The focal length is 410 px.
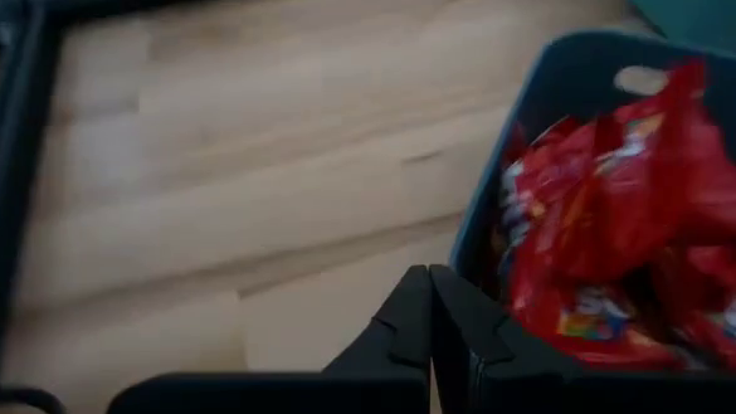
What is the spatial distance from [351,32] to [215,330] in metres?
0.207

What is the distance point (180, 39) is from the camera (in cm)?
27.8

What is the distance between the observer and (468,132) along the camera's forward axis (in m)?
0.226

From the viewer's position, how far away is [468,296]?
0.274ft

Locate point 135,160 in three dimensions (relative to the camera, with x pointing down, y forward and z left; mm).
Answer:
(-25, 223, 125)

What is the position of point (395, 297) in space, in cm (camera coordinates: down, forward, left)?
(1.9, 8.4, -0.6)

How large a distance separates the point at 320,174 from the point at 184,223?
7.0cm

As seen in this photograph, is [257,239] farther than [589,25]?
No

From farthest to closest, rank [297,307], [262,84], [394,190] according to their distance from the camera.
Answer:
[262,84]
[394,190]
[297,307]

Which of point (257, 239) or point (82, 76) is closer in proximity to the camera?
point (257, 239)

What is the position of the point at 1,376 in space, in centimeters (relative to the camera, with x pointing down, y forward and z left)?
(6.8, 16.5, 14.5)

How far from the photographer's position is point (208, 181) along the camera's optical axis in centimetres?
21.4

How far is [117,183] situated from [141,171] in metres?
0.013

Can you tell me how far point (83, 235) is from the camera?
199 mm

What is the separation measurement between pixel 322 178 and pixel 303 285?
59 millimetres

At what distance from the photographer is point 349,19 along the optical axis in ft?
0.937

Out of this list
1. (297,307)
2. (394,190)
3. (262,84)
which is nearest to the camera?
(297,307)

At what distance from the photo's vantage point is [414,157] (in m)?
0.218

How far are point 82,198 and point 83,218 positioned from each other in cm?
1.3

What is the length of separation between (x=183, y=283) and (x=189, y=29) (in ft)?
0.620

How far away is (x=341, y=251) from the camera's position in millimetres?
190

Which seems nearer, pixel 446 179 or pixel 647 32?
pixel 446 179

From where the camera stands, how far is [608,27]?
0.893ft
